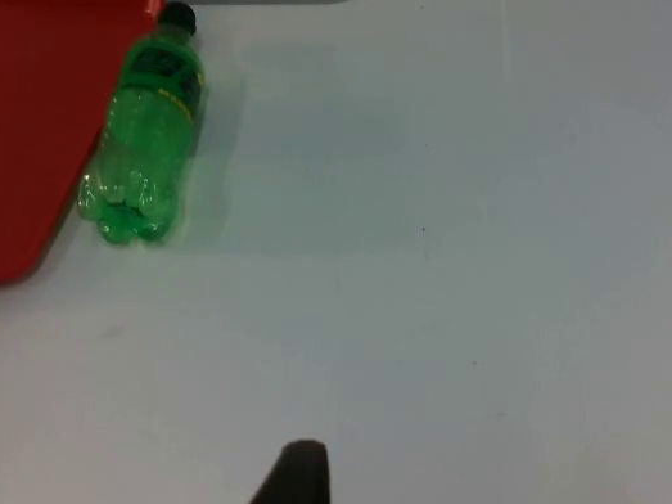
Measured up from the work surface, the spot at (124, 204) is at 0.040 m.
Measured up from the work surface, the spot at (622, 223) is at 0.000 m.
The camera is 0.388 m above the work surface.
